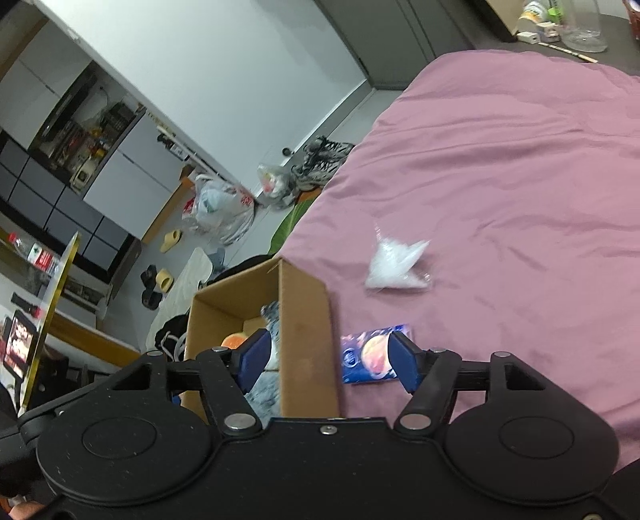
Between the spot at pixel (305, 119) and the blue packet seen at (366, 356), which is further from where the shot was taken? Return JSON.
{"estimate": "spot at pixel (305, 119)"}
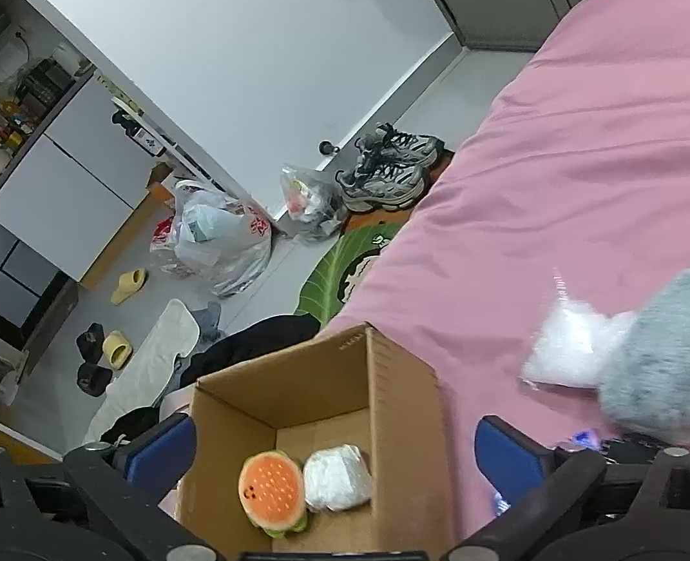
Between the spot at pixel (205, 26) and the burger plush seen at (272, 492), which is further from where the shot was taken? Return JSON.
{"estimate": "spot at pixel (205, 26)"}
